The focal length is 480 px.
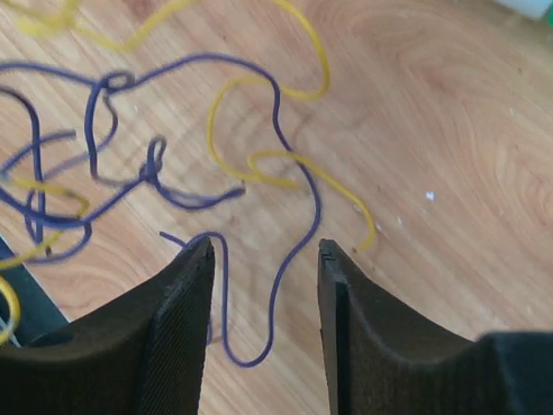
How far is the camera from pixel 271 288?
0.19 metres

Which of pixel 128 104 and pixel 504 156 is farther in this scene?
pixel 128 104

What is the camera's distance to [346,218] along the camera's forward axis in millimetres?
181

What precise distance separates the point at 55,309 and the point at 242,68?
0.13 m

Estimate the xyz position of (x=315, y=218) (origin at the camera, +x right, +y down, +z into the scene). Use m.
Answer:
(0.015, 0.004, 0.183)

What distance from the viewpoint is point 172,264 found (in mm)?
120

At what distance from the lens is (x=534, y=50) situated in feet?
0.55

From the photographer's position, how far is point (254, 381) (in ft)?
0.61

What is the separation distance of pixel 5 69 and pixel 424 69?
0.18 m

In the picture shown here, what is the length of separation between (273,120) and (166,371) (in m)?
0.12

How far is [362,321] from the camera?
83 mm

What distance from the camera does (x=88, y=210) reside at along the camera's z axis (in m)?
0.20

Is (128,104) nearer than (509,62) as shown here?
No

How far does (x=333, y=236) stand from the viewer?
0.596ft

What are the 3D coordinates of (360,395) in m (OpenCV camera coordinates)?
(0.012, 0.026, 0.069)

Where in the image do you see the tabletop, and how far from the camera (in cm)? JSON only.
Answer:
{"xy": [511, 201], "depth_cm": 16.8}

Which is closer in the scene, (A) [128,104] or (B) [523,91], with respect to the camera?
(B) [523,91]

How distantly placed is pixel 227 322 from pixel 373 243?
6.4cm

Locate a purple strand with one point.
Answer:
[316, 220]
